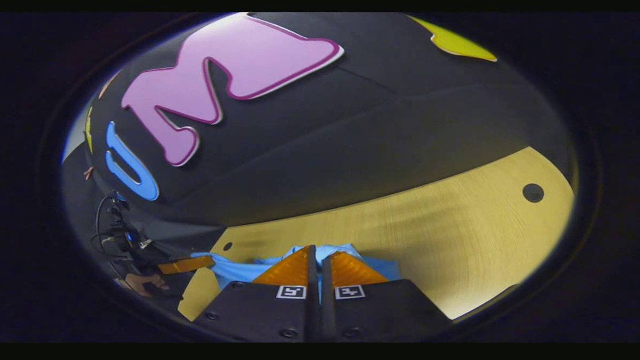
[request] When you look at this photo, can you tell me which of the two, the surface at [457, 184] or the surface at [422, 281], is positioned farther away from the camera that took it?
[reply] the surface at [457, 184]
[request] Taking 500 millimetres as the threshold, is the surface at [387, 163] beyond it from the camera? Answer yes or no.
[reply] no
[request] Depth of the surface at [327, 67] from the viewer?
[reply] roughly 158 millimetres
[request] depth of the surface at [393, 149]
[reply] roughly 258 millimetres
[request] Find out if the surface at [215, 93] is farther than 300 millimetres from the camera
Answer yes or no.
[reply] no
[request] How far does the camera sit from the surface at [411, 203]?
[reply] roughly 313 millimetres
